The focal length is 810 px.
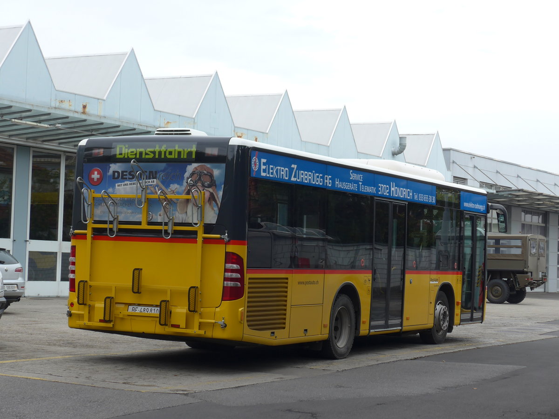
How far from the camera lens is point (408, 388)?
9320 mm

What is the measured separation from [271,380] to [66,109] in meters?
14.8

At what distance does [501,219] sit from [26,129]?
13.3 m

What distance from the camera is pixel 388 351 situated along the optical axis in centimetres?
1360

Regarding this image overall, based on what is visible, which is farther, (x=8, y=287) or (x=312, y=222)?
(x=8, y=287)

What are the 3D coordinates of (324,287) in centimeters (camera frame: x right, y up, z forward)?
(63, -108, 1130)

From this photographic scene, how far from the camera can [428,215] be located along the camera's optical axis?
14422 millimetres

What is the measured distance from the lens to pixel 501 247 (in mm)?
35031

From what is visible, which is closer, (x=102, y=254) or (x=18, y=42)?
(x=102, y=254)

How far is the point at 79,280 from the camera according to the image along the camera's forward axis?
10.4m

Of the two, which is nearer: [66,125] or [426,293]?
[426,293]

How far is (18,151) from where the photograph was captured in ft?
78.7

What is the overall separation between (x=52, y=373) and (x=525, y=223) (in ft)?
147

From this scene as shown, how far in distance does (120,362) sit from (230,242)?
2.43 m

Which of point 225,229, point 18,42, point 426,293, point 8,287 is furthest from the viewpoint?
point 18,42

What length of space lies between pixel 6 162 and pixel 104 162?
14.5 m

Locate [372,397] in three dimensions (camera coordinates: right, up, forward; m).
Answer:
(0.99, -1.99, 8.56)

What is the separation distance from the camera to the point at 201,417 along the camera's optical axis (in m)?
7.10

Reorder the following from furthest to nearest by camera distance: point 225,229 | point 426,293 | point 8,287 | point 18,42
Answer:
point 18,42, point 8,287, point 426,293, point 225,229

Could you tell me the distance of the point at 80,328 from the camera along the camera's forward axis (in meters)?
10.2

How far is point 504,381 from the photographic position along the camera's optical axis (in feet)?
33.4

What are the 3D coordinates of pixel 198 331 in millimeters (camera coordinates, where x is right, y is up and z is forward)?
(-962, -1442, 9570)

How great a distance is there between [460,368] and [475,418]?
12.6 feet
